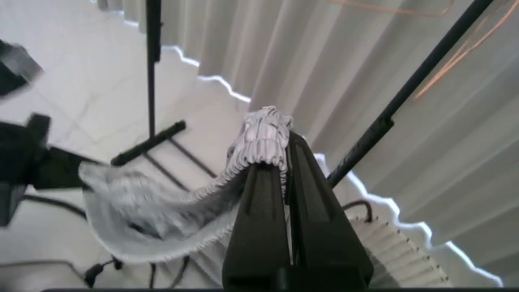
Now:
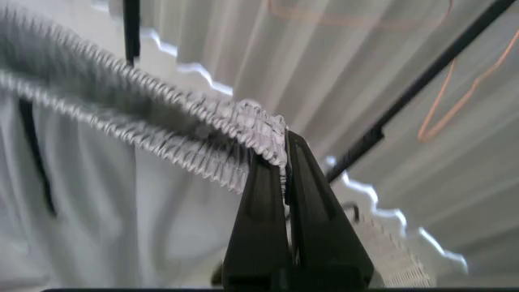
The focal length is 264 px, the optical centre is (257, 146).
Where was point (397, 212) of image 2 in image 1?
[421, 223]
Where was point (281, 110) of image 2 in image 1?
[298, 116]
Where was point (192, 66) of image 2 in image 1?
[213, 76]
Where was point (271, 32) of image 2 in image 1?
[287, 39]
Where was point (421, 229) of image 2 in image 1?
[448, 242]
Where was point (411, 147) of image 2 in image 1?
[432, 152]
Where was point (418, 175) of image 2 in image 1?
[441, 183]
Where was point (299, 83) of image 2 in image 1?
[315, 89]
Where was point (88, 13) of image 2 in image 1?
[120, 28]
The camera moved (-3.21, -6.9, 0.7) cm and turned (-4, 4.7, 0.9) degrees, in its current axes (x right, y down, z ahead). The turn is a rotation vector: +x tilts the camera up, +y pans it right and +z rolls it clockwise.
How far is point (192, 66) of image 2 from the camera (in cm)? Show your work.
Match in image 1: (213, 76)
Lens distortion: small
Without the rotation = (213, 76) rotated by (4, -4.7, -0.9) degrees = (188, 55)
Disparity in y = 55 − 66 = -11 px
Pixels from centre = 55 − 146 = -91 px
Depth = (focal length × move down − pixels from centre × move ahead) ÷ disparity = (264 × (-6.9) − (-91) × 0.7) ÷ (-11) = (-1821.6 − (-63.7)) ÷ (-11) = -1757.9 ÷ (-11) = 159.8 cm
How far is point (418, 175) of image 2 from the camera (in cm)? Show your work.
Match in image 1: (441, 183)
Lens distortion: small
Without the rotation = (441, 183) rotated by (4, -4.7, -0.9) degrees = (410, 160)
Disparity in y = 160 − 175 = -15 px
Pixels from centre = 160 − 146 = 14 px
Depth = (focal length × move down − pixels from centre × move ahead) ÷ disparity = (264 × (-6.9) − 14 × 0.7) ÷ (-15) = (-1821.6 − 9.8) ÷ (-15) = -1831.4 ÷ (-15) = 122.1 cm
